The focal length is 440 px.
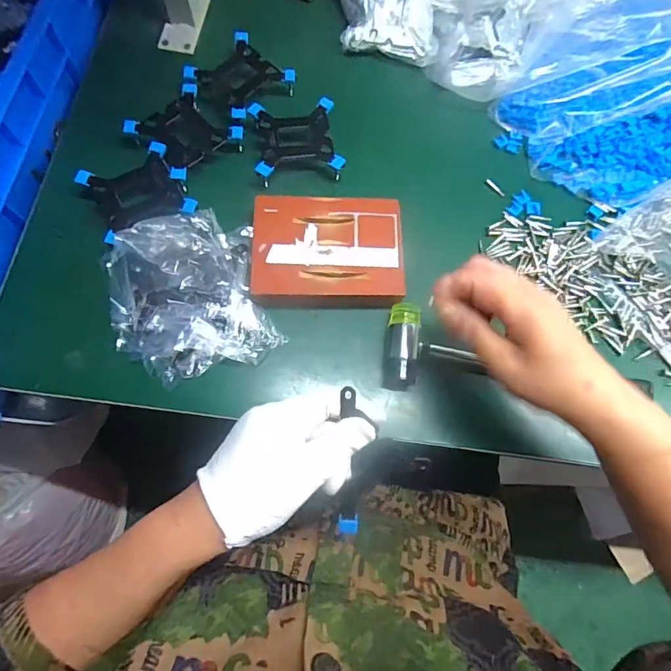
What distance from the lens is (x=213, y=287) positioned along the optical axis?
384mm

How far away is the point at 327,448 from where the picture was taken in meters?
0.297

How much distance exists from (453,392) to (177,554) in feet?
0.843

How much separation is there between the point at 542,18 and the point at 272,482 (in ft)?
1.916

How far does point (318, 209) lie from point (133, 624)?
1.137 ft

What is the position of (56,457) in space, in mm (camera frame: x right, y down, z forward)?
(-497, 217, 776)

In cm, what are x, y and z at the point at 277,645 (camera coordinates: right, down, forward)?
(-3.4, 18.2, 25.7)

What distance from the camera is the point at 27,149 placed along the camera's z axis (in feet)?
1.398

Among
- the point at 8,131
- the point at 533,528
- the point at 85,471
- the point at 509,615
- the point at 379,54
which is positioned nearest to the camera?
the point at 509,615

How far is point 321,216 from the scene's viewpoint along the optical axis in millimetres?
409

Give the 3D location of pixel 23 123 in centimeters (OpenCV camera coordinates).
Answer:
(-29.8, -20.2, 41.6)

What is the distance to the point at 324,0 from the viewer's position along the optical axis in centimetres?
52.7

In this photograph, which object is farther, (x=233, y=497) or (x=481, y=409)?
(x=481, y=409)

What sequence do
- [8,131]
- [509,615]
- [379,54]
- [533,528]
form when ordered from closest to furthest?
[509,615], [8,131], [379,54], [533,528]

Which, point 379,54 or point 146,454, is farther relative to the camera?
point 146,454

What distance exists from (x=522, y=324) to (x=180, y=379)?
0.908 feet

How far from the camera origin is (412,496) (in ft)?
1.730

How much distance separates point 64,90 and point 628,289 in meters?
0.622

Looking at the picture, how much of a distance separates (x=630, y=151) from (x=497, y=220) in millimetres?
177

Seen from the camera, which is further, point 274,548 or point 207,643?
point 274,548

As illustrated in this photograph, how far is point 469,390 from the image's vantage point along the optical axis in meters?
0.401

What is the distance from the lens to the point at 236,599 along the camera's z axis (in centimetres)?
28.2

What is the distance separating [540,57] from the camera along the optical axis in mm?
493
